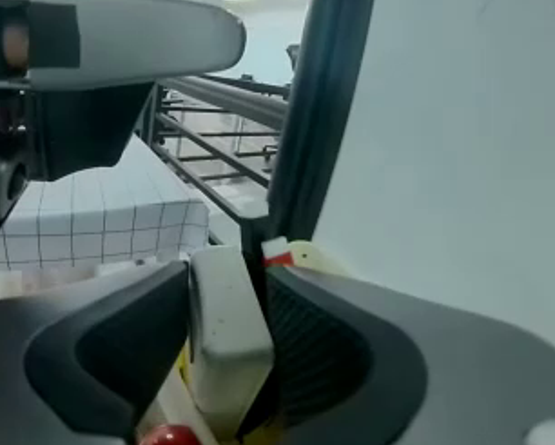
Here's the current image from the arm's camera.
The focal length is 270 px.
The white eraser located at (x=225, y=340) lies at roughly 11 centimeters from the camera.
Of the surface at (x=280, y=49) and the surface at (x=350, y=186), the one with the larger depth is the surface at (x=280, y=49).
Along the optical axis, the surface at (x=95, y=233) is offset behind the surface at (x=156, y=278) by 43 centimeters.
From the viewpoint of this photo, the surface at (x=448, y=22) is 9 centimeters away.
